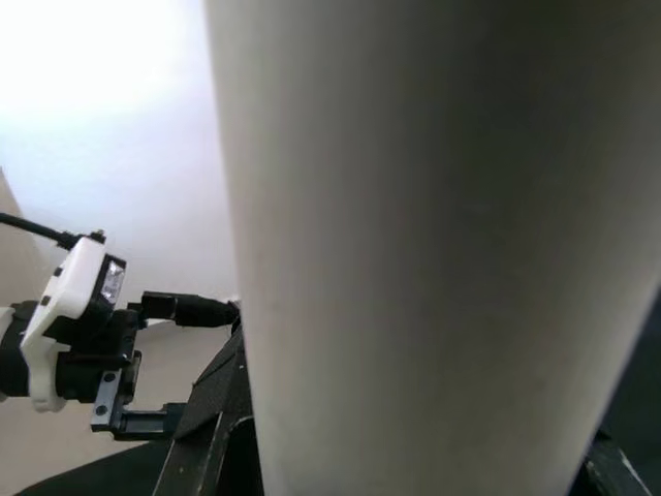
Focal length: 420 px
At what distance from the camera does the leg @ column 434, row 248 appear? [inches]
1.9
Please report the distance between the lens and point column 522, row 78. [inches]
1.6
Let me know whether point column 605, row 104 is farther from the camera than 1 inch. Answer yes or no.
yes
